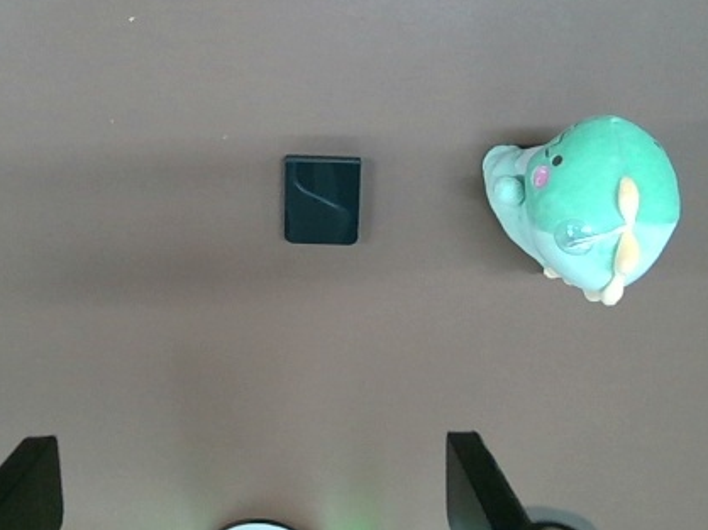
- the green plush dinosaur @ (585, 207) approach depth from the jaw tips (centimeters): 28
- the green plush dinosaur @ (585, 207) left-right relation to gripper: right
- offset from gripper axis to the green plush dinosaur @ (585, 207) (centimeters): 21 right, then 3 up
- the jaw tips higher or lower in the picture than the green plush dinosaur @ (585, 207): lower
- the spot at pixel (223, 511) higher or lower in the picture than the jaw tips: lower
